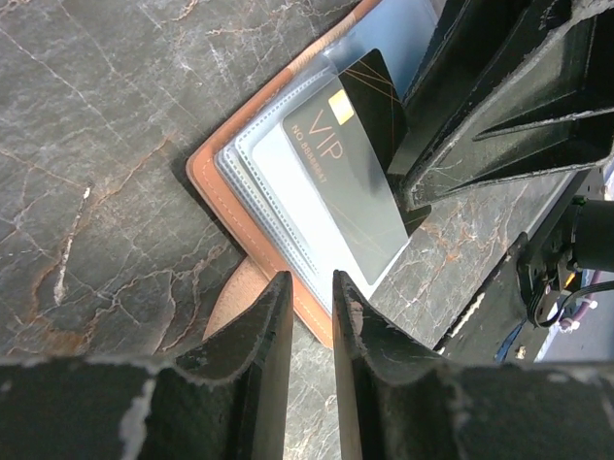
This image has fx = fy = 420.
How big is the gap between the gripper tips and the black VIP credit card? 0.054 metres
